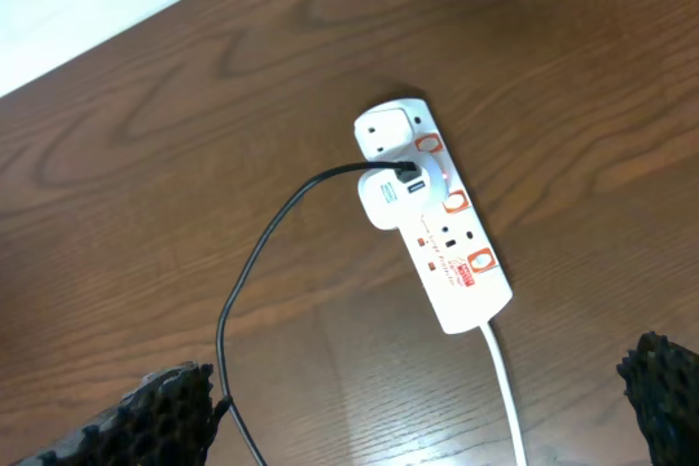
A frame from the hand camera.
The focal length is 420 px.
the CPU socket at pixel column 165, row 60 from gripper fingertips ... CPU socket not found.
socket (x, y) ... column 440, row 240
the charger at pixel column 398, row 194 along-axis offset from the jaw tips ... 24.1cm.
